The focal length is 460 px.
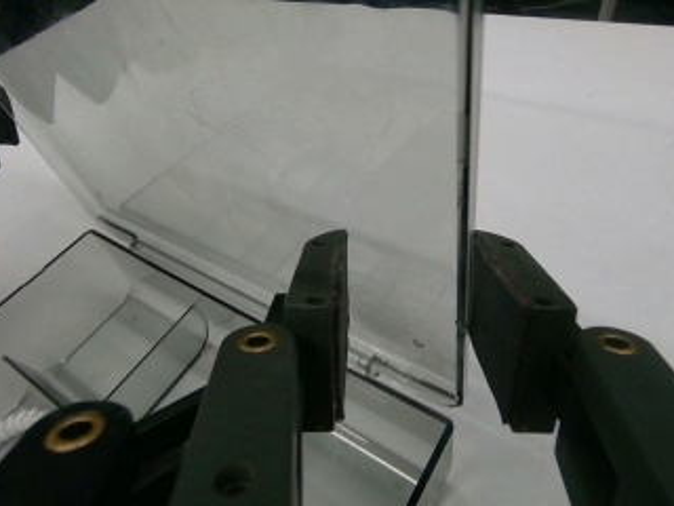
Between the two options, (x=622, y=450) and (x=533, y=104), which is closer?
(x=622, y=450)

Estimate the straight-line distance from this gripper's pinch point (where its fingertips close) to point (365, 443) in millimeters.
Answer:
88

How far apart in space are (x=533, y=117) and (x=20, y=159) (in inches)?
14.58

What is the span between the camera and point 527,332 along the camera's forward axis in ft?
0.230

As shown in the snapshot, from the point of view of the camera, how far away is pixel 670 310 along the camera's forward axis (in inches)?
7.00

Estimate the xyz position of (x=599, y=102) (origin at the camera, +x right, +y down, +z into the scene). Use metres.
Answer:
(0.162, -0.093, 0.271)

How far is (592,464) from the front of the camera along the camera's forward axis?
0.059 m

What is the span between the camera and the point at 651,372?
5.9cm

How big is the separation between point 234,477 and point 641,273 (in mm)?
206

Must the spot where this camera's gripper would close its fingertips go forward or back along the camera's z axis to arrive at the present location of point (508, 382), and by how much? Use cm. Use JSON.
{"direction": "back", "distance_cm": 3.5}

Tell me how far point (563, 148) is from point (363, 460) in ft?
0.652

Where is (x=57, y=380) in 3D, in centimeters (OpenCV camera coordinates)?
(-12.7, 5.8, 21.8)

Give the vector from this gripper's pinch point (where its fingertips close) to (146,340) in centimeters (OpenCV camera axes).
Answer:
(-10.7, 3.5, 11.1)

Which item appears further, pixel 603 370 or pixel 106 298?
pixel 106 298

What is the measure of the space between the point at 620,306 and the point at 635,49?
0.217 m

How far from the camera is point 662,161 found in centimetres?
23.0

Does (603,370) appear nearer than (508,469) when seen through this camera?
Yes

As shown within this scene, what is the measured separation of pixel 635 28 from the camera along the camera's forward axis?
0.315 m

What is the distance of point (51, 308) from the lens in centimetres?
22.0

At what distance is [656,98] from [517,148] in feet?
0.315

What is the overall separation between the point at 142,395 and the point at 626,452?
0.647ft

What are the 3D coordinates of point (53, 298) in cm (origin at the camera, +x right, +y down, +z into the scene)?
(-13.0, 2.1, 21.9)

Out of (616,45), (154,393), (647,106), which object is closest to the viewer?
(154,393)

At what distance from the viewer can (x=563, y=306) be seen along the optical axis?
0.069 m

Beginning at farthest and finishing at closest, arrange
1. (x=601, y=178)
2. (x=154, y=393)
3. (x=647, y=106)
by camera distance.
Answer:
(x=647, y=106), (x=601, y=178), (x=154, y=393)

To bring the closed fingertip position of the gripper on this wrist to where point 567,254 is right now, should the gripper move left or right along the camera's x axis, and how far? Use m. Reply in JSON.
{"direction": "right", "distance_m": 0.090}

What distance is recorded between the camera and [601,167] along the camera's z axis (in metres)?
0.236
